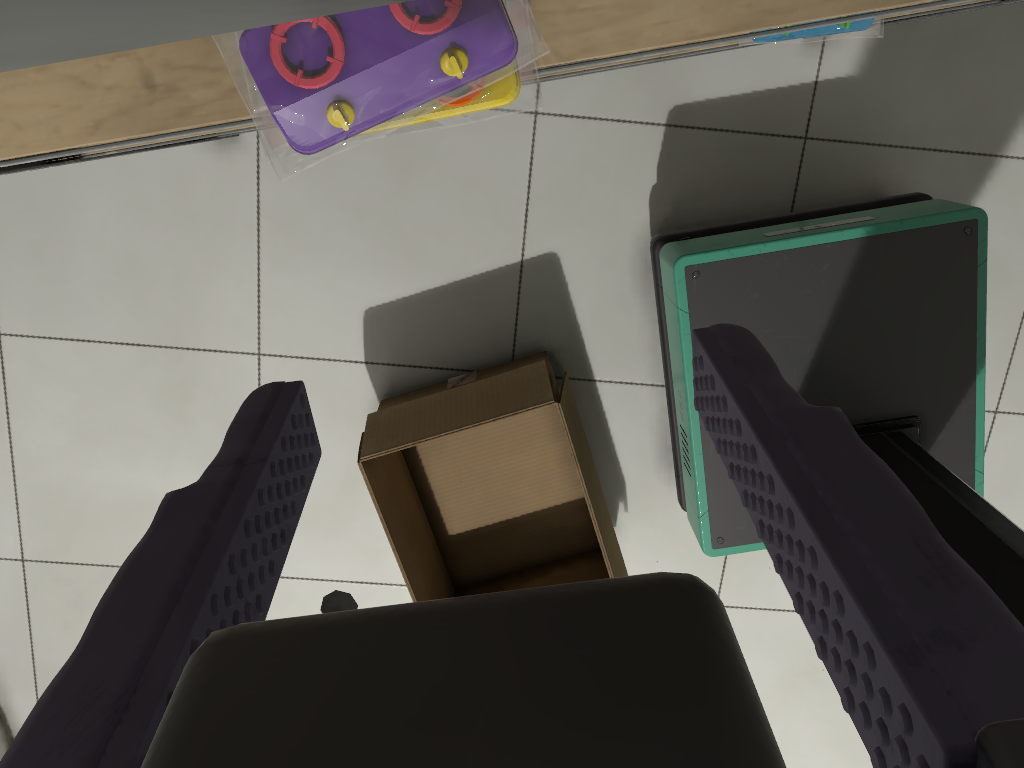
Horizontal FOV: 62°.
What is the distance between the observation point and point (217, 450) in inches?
55.29

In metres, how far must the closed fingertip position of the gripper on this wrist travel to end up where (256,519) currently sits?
0.057

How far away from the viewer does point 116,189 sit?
126.9 cm

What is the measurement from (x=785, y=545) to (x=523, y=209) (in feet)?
3.971

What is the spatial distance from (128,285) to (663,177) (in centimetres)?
82.9

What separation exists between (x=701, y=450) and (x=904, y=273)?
13.42 inches

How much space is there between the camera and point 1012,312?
1.358 meters

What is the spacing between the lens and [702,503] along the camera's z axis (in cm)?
118.4

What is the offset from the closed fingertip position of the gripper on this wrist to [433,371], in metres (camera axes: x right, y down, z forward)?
(-0.123, -0.022, 1.200)

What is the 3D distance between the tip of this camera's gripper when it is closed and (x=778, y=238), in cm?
98.6

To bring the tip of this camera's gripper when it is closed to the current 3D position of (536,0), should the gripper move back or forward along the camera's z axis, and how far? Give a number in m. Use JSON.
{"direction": "forward", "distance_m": 0.206}

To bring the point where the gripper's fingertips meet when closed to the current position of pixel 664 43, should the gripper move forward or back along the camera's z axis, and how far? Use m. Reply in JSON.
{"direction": "forward", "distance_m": 0.213}

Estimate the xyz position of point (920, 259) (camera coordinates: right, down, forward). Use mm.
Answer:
(515, -157, 1081)

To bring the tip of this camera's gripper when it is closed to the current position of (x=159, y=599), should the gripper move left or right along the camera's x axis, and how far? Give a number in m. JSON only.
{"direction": "left", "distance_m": 0.042}

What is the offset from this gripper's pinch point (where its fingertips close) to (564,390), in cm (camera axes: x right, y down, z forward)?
(7.5, 0.7, 102.0)

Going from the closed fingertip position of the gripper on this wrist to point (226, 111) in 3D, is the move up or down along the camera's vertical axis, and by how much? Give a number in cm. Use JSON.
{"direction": "up", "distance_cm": 12.4}

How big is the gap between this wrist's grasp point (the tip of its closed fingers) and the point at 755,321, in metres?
0.989

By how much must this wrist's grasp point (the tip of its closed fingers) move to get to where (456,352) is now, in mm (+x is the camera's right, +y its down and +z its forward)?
(-86, -52, 1191)

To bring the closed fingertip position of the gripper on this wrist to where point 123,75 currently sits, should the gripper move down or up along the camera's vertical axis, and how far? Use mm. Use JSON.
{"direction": "up", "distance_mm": 139}

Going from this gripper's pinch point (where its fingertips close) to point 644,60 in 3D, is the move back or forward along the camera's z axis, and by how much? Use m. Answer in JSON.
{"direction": "forward", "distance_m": 0.592}
